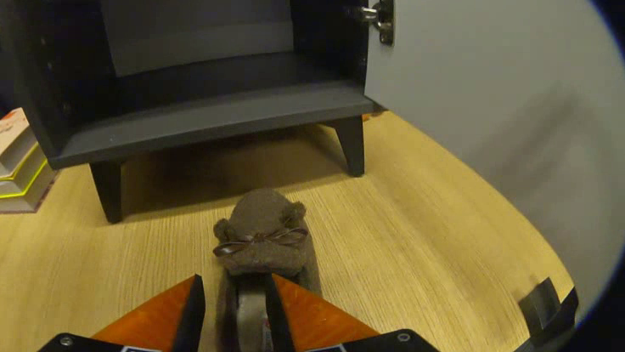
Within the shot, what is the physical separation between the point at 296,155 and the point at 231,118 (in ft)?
0.47

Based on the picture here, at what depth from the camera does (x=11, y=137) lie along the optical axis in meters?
0.21

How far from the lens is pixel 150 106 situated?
27.6cm

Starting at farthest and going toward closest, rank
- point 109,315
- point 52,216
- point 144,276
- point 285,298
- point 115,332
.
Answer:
point 52,216 > point 144,276 > point 109,315 > point 285,298 > point 115,332

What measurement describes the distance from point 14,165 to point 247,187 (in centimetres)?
33.8

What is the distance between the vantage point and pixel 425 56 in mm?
215

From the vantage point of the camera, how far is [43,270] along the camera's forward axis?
179mm

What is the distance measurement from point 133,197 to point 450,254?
1.231 feet

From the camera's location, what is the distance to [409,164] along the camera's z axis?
38.8 cm

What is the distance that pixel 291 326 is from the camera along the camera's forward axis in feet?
0.32

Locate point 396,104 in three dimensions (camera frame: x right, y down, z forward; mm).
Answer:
(92, -84, 279)

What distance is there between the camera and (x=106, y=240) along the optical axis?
233 millimetres

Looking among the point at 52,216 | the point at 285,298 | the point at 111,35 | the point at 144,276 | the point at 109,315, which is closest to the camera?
the point at 285,298

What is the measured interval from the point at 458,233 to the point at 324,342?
0.26 m

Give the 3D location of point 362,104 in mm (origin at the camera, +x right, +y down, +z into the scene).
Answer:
(58, -89, 299)

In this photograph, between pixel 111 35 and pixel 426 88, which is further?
pixel 111 35

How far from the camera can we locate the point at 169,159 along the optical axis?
0.35 m

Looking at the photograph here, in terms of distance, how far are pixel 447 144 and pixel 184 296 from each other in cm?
23.9

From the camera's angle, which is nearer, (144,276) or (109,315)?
(109,315)

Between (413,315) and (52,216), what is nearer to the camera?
(413,315)

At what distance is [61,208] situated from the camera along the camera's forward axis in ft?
0.84

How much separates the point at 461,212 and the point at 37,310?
496 mm

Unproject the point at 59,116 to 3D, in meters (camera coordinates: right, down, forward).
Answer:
(-0.239, -0.066, 0.180)
